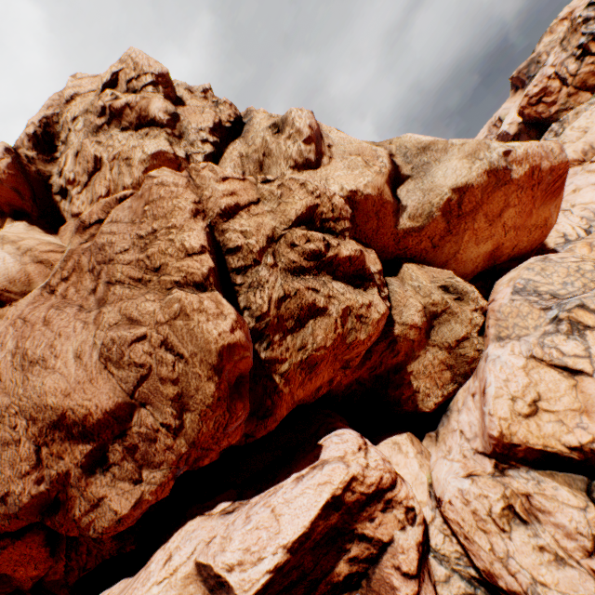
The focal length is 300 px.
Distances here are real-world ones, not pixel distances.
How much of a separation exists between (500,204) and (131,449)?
46.9 feet

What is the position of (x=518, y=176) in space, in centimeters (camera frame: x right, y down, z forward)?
(767, -421, 1033)

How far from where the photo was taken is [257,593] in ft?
22.4

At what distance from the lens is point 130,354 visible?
23.7 ft

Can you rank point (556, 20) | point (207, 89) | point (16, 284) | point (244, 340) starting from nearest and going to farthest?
point (244, 340)
point (16, 284)
point (207, 89)
point (556, 20)

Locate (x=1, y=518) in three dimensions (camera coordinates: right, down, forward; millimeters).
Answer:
(-7791, 5810, 7828)

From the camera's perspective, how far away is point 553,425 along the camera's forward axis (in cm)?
745

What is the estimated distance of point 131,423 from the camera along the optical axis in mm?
7711

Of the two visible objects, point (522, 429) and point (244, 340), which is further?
point (522, 429)

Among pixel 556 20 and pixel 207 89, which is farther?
pixel 556 20

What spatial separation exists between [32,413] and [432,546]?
12.2 metres

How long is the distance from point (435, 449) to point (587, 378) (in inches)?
232

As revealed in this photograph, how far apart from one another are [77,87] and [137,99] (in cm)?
625

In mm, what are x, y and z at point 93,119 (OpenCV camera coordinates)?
(-9866, -8607, 14383)

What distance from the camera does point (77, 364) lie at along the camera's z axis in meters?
7.51

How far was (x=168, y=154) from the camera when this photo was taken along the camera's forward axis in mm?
12766

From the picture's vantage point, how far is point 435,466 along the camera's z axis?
34.4 ft

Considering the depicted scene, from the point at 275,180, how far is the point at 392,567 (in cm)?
1213

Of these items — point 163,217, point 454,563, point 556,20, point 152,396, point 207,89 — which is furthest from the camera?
point 556,20

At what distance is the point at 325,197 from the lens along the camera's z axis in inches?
369

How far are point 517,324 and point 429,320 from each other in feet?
8.81

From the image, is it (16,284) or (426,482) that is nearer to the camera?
(426,482)

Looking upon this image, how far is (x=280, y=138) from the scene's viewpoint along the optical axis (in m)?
11.5
